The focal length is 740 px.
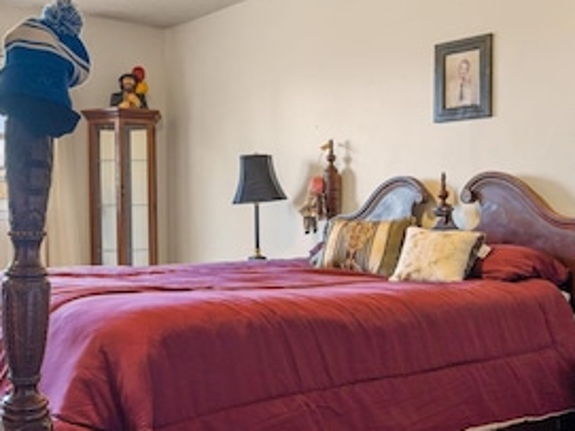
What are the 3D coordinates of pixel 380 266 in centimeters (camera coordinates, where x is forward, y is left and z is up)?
(339, -43, -23)

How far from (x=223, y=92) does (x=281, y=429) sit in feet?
11.9

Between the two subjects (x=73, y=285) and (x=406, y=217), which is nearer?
(x=73, y=285)

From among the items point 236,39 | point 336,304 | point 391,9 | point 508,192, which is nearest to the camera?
point 336,304

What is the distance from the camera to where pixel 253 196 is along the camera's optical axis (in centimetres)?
449

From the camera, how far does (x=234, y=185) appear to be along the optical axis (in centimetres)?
514

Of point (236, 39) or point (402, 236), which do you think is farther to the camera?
point (236, 39)

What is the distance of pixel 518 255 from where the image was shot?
9.94ft

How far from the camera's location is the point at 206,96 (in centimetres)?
537

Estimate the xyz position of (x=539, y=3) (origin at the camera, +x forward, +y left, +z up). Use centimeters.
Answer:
(330, -110, 92)

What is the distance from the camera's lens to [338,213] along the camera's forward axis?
425 cm

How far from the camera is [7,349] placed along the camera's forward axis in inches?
56.2

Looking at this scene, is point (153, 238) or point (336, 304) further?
point (153, 238)

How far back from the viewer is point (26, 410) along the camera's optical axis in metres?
1.41

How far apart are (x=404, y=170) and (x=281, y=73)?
1239 millimetres

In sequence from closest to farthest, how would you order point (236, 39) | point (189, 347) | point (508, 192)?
1. point (189, 347)
2. point (508, 192)
3. point (236, 39)

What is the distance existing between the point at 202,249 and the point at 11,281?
157 inches

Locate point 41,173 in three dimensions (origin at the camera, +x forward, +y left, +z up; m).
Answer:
(1.47, 0.48, 0.08)

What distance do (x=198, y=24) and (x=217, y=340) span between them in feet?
13.2

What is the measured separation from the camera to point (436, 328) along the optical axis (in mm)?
2332

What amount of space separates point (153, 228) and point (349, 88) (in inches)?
74.4

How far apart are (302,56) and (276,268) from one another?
162cm

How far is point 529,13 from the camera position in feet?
11.0
